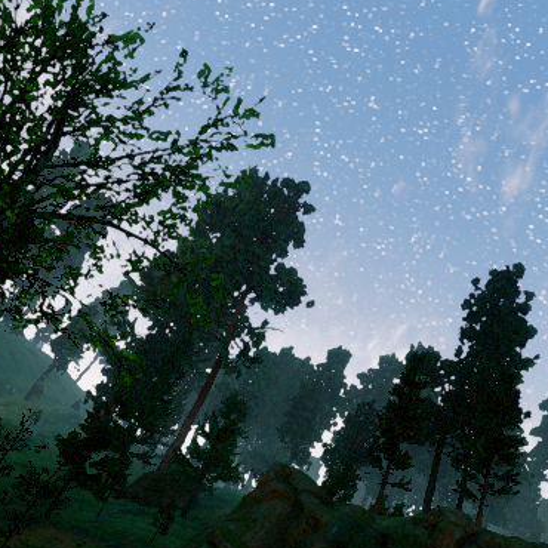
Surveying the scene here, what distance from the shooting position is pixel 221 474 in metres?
58.5

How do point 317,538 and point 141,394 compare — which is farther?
point 141,394

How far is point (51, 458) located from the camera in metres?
69.5

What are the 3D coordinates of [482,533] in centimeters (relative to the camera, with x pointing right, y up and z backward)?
(1362, -1713, -3019)

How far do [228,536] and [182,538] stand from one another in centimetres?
2813

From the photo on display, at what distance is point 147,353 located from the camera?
7024 centimetres

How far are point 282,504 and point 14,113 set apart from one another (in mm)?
34503

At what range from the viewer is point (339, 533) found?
32916mm

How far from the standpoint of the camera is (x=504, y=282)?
69239 millimetres

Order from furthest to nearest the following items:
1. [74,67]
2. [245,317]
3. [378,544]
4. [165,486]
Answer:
[245,317] > [165,486] > [378,544] > [74,67]

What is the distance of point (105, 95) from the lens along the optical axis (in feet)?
51.5

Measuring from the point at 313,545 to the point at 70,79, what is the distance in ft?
106

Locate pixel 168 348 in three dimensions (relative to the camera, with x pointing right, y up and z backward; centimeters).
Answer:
(-1615, -1159, -7098)

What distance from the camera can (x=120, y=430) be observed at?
1561 inches

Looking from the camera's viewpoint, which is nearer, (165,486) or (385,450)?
(385,450)

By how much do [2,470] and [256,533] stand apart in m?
20.7

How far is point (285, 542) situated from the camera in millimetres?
34279

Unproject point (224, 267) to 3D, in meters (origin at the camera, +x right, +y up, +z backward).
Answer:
(-7.32, 0.71, -69.35)

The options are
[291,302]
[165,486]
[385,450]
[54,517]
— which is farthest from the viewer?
[291,302]

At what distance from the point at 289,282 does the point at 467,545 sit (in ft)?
156

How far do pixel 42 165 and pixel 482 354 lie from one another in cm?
6041

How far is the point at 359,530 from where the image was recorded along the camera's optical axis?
34.4 m

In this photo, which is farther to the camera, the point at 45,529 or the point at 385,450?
the point at 385,450
